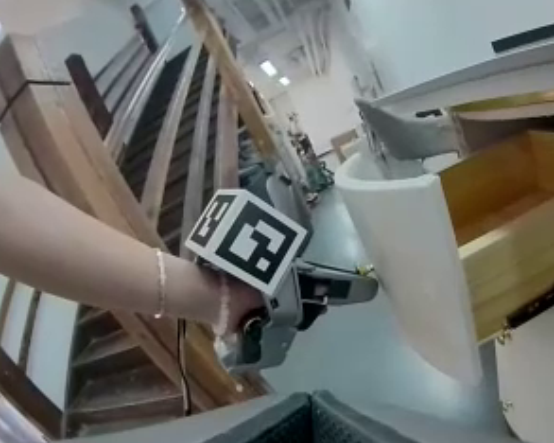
Compute the norm of the vector from the open drawer at (532, 216) to the spot at pixel (343, 122). (in m) Number only.
Answer:
4.470
Compute the norm of the vector from the spot at pixel (190, 74) to the spot at pixel (207, 288). (in m) Number only.
Answer:
1.659
Compute the norm of the vector from the spot at pixel (369, 387) to the spot at pixel (231, 318). (in m) Number only.
Answer:
0.832
Compute the norm of the vector from the spot at pixel (284, 171) to the spot at pixel (127, 252). (in m) Number only.
Answer:
2.106
Find the depth of the open drawer at (532, 216). (in m) Number only.
Answer:
0.187
